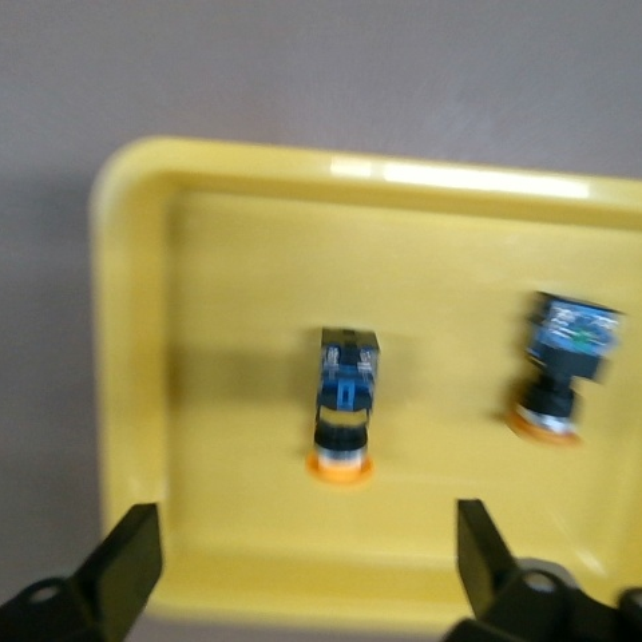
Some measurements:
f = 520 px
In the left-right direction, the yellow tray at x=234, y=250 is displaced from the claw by 5 cm left.
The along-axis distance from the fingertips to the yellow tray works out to 12 cm.
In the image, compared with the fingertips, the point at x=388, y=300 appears higher.
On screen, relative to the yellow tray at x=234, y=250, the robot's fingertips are lower.
